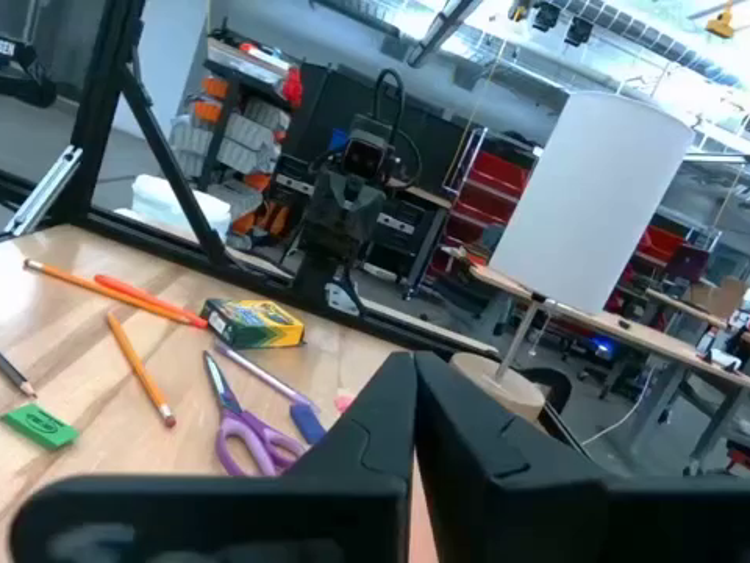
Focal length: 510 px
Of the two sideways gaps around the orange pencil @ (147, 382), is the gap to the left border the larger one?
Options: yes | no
no
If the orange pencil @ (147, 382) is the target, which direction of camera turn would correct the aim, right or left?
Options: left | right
left
